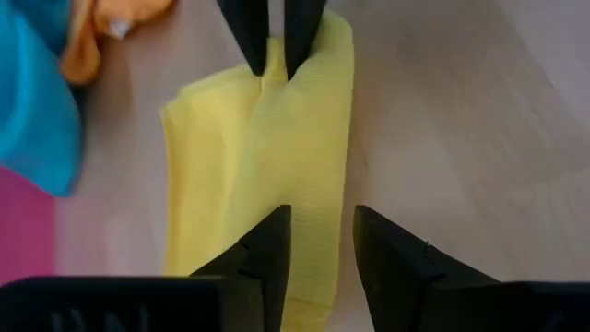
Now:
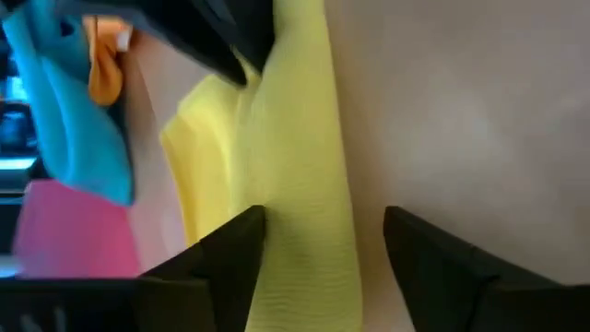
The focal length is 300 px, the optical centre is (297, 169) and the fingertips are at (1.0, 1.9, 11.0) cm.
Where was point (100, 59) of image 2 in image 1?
[81, 38]
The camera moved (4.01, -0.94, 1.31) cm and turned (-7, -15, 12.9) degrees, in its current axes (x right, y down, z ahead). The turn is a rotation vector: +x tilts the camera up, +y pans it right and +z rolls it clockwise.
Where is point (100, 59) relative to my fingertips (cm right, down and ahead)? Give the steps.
In image 1: (81, 38)
Lens distortion: small
Corrected for the turn = (81, 38) rotated by (7, 15, -12.9) degrees = (152, 55)
Disparity in x = 152 − 100 = 52 px
Pixels from centre = 152 − 297 = -145 px
Depth = (focal length × move right − pixels from centre × move ahead) / disparity = (300 × 4.01 − (-145) × 1.31) / 52 = (1203 − (-189.95)) / 52 = 1392.95 / 52 = 26.8 cm
Right of the camera ≈ -18.0 cm
Down from the camera ≈ -9.9 cm
From the fingertips = (right, down, depth) − fingertips = (-18.0, -9.9, 26.8) − (1.0, 1.9, 11.0) = (-19.0, -11.8, 15.8) cm
Would closing now pinch that exact spot? no
